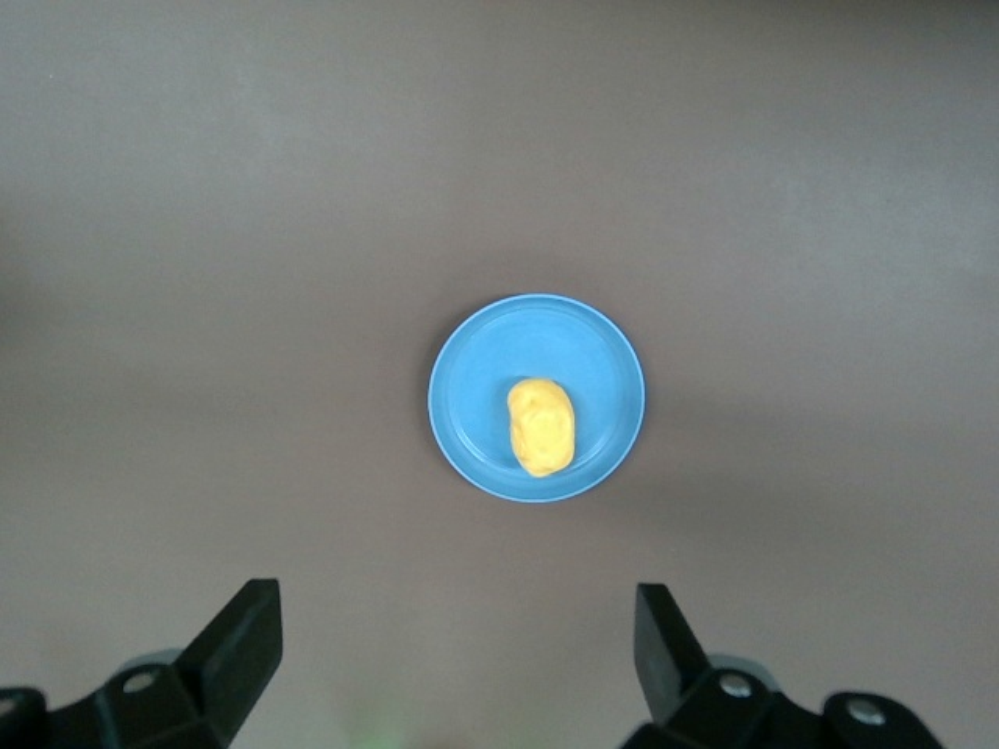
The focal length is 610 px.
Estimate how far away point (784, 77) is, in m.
0.51
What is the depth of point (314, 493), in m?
0.59
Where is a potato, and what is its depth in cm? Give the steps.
Location: (540, 425)
Edge pixels: (538, 377), (547, 475)
Size in the image = √((547 − 538)² + (475 − 377)²) = 98 px
Physical size ≈ 8.9 cm
Distance from the camera = focal length × physical size / size in the image = 610 × 8.9 / 98 = 55.4 cm
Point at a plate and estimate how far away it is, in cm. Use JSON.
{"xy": [469, 365], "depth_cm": 55.7}
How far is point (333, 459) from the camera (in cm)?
58.5
